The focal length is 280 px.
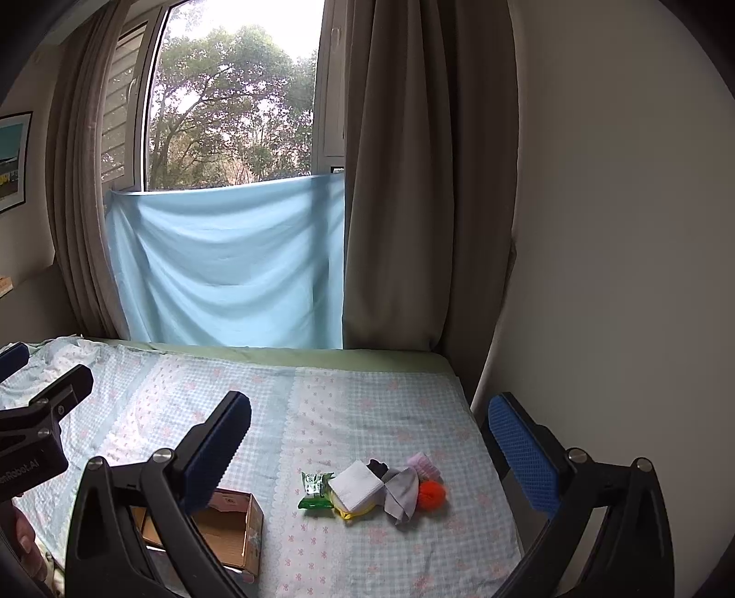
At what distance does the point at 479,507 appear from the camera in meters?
0.496

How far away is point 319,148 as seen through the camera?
36.67 inches

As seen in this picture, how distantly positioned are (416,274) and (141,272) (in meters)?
1.315

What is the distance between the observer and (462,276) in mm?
919

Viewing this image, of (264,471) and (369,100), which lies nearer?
(264,471)

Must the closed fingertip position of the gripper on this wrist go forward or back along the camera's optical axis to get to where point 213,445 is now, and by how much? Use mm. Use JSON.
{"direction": "back", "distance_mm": 53}

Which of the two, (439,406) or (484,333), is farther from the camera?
(484,333)

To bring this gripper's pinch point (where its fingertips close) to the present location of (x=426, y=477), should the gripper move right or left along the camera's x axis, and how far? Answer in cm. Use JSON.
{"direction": "right", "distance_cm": 13.3}

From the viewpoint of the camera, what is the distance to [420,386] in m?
0.879

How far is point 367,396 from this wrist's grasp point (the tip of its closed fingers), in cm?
73.6

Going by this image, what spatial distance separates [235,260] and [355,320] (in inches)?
22.66

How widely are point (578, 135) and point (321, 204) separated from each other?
0.910 meters

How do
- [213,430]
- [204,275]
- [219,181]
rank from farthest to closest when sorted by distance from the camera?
1. [204,275]
2. [219,181]
3. [213,430]

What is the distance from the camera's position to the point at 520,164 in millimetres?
719

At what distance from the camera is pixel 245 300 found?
1.174 metres

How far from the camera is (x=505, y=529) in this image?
1.410 ft

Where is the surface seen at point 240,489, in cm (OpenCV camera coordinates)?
(-30.3, 41.3, 52.8)

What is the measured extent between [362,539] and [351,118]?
1.089 m

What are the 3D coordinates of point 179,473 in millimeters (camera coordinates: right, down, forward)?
(-54, 45, 58)

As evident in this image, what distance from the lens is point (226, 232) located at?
1039 mm

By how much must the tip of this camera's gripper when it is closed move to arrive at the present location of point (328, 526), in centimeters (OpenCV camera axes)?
(-8.6, 41.3, 34.3)

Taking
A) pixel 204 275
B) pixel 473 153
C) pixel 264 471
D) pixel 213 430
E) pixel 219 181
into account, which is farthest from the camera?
pixel 204 275

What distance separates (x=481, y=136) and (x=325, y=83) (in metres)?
0.622

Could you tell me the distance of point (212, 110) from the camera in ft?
2.687

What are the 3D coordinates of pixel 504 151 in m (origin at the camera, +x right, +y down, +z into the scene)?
(0.429, -0.518, 0.704)

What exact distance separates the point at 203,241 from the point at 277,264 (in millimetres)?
361

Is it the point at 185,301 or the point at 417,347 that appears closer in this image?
the point at 417,347
